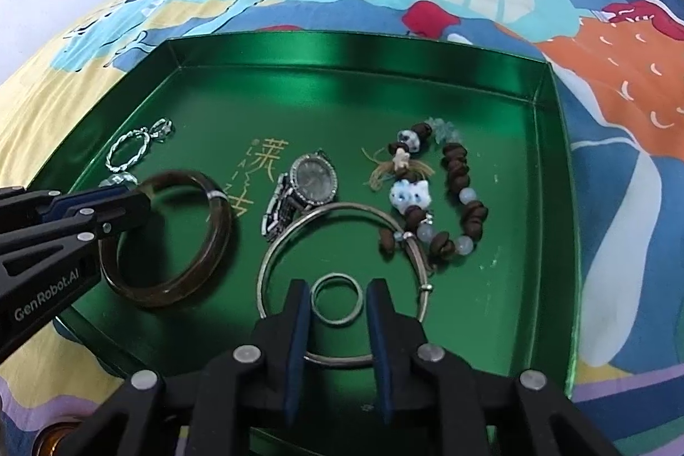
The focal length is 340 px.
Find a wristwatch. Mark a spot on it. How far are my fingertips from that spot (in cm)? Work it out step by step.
Where the fingertips would meet: at (340, 291), depth ≈ 12.9 cm
Wristwatch: at (310, 183), depth ≈ 15.3 cm
Forward = object depth − fingertip depth = 15.3 − 12.9 = 2.4 cm
Right of the fingertips ≈ -1.4 cm
Down from the fingertips ≈ -4.3 cm
Straight-line distance = √(forward² + right² + down²) = √(2.4² + (-1.4)² + (-4.3)²) = 5.1 cm
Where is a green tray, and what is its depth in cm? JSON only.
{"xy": [251, 100], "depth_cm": 22.0}
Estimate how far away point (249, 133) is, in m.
0.199
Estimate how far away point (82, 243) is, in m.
0.095
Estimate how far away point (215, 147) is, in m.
0.196
